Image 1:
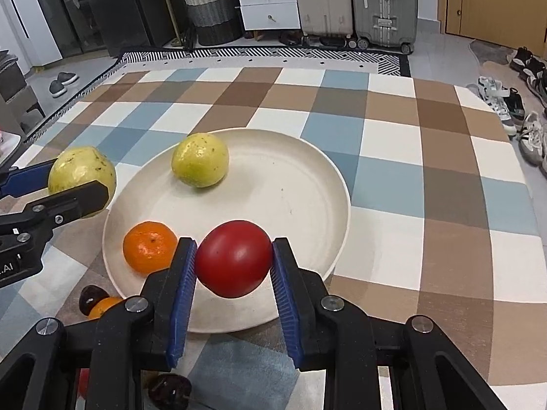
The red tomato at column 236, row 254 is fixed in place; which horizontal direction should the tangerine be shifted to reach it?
Right
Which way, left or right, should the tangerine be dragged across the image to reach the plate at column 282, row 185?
Right
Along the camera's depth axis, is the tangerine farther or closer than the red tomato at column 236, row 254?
Farther
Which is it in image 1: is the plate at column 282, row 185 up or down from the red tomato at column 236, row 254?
Up
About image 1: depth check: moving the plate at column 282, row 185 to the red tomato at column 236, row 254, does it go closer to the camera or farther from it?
Closer
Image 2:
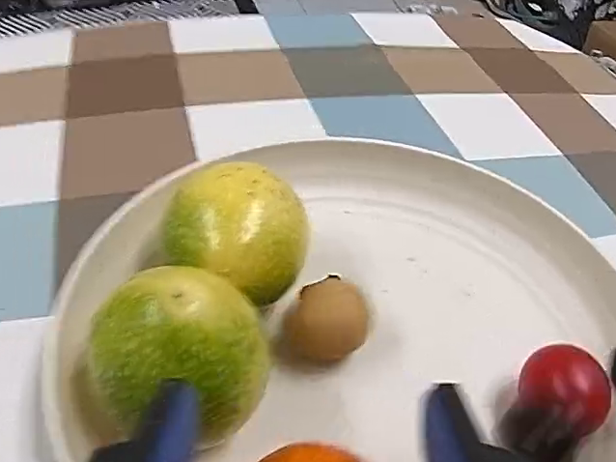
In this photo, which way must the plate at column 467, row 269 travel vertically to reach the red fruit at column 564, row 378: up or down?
Down
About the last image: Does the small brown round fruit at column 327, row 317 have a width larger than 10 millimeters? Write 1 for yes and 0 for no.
1
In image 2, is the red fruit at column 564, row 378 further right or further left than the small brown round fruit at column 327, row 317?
Right
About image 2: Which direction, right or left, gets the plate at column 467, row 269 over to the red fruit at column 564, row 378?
Right
